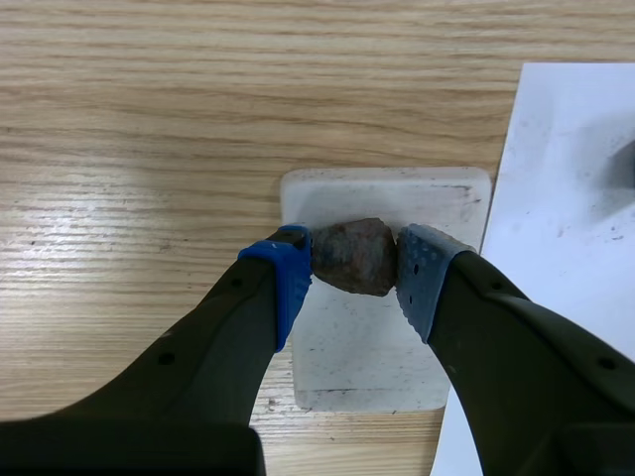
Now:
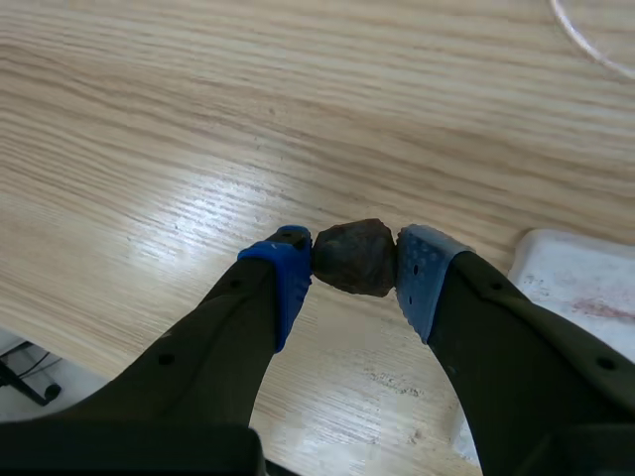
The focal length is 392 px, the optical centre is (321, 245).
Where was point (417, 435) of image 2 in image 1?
[272, 402]
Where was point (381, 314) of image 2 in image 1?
[188, 301]
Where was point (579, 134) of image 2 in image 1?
[294, 67]
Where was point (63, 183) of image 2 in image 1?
out of view
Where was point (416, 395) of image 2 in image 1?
hidden
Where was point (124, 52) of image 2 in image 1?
out of view
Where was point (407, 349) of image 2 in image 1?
hidden
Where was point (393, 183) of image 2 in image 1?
[138, 162]
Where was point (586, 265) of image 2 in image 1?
[338, 195]
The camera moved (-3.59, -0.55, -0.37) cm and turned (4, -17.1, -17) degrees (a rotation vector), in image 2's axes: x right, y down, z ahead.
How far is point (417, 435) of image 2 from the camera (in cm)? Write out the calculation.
Match in image 1: (272, 402)
Lens distortion: small
With the camera's turn undone = (272, 402) rotated by (-4, 17.1, 17) degrees = (339, 428)
Disparity in x = 339 - 417 = -78 px
Pixels from centre = 339 - 321 = 18 px
Depth = (focal length * move right - pixels from centre * move ahead) / disparity = (392 * (-3.59) - 18 * (-0.37)) / (-78) = (-1407.28 - (-6.66)) / (-78) = -1400.62 / (-78) = 18.0 cm
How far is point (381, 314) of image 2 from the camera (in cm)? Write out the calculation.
Match in image 1: (188, 301)
Lens distortion: small
With the camera's turn undone = (188, 301) rotated by (-4, 17.1, 17) degrees = (294, 302)
Disparity in x = 294 - 381 = -87 px
Pixels from centre = 294 - 321 = -27 px
Depth = (focal length * move right - pixels from centre * move ahead) / disparity = (392 * (-3.59) - (-27) * (-0.37)) / (-87) = (-1407.28 - 9.99) / (-87) = -1417.27 / (-87) = 16.3 cm
